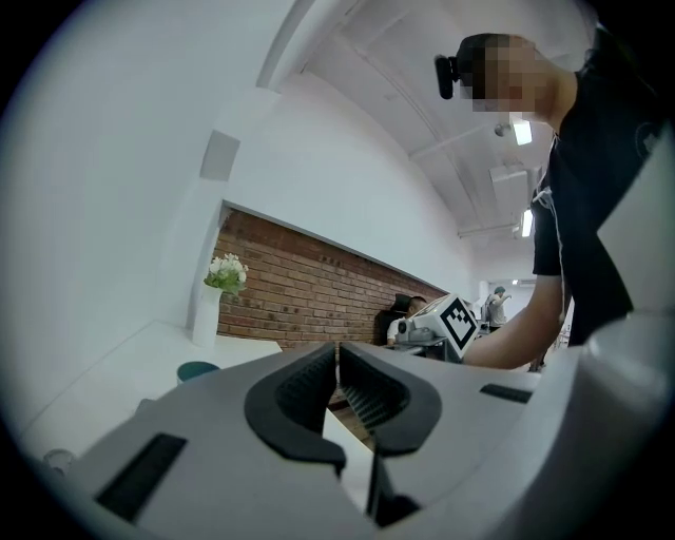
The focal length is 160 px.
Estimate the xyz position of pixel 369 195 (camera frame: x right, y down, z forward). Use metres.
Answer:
(0.280, -0.636, 1.288)

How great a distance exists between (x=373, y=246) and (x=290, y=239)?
2.185ft

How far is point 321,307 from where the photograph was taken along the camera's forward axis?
1.143 m

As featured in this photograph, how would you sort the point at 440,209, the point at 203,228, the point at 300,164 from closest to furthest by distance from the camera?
1. the point at 203,228
2. the point at 300,164
3. the point at 440,209

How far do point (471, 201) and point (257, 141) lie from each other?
11.196 feet

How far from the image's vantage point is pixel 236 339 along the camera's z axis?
0.659m

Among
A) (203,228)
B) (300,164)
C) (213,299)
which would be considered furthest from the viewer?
(300,164)

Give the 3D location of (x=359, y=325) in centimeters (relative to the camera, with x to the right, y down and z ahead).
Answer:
(19.3, 49.6, 134.9)

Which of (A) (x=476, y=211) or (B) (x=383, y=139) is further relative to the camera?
(A) (x=476, y=211)

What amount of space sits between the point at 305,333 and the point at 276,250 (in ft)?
1.976

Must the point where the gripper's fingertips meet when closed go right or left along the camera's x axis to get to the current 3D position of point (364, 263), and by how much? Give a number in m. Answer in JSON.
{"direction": "right", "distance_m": 0.237}

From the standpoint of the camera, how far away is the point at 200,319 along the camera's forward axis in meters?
0.469

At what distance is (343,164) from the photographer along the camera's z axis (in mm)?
1132

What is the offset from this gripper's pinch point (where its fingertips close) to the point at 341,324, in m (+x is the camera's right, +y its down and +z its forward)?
(0.024, 0.392, 1.132)

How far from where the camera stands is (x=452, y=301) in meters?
0.178

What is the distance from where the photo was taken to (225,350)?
0.511 m

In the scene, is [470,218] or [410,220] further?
[470,218]

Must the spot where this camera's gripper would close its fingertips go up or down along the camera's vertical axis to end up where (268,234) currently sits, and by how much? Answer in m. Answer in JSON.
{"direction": "up", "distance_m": 0.270}

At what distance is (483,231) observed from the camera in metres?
2.649

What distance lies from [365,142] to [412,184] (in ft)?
2.831

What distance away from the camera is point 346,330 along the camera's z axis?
4.165 ft

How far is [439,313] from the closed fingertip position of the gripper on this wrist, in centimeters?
12.8

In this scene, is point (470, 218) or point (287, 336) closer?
point (287, 336)

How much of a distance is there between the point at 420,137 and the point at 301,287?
88.28 inches

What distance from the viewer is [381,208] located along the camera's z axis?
136.7 centimetres

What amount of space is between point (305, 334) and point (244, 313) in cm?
43.9

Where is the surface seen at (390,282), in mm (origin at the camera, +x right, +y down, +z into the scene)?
(566, 138, 1632)
